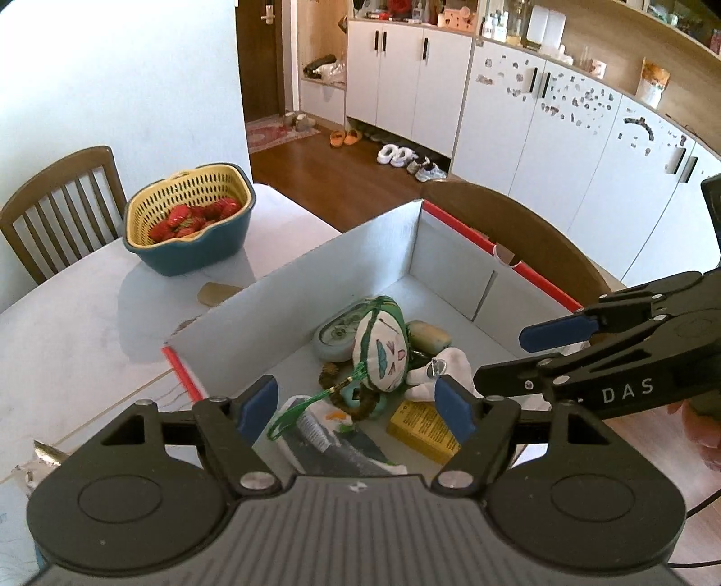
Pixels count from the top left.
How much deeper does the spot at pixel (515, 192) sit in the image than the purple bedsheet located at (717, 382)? I don't see a purple bedsheet.
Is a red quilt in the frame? no
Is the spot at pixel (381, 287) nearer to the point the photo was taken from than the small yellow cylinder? no
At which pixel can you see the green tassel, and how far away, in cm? (383, 354), 24.6 cm
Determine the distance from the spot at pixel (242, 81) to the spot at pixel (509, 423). 310.7 cm
